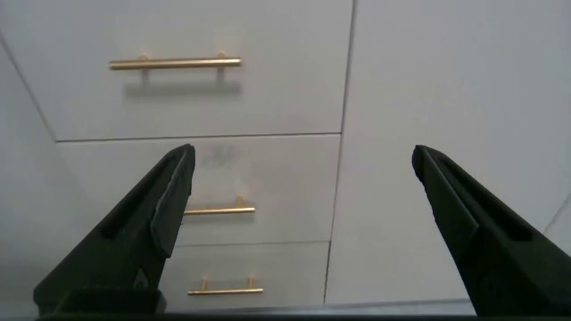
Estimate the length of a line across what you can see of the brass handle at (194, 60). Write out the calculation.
True size: about 15.1 cm
Edge pixels: (109, 63), (241, 59)
Size in pixels = sqrt((241 - 109)^2 + (63 - 59)^2) = 132 px
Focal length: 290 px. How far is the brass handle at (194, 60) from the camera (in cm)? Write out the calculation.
Depth = focal length * true size / size in pixels = 290 * 15.1 / 132 = 33.2 cm
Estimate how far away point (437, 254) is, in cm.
61.4
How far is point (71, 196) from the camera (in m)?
0.475
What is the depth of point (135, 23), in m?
0.322
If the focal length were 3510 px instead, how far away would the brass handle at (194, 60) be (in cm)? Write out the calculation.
Depth = focal length * true size / size in pixels = 3510 * 15.1 / 132 = 401.5 cm
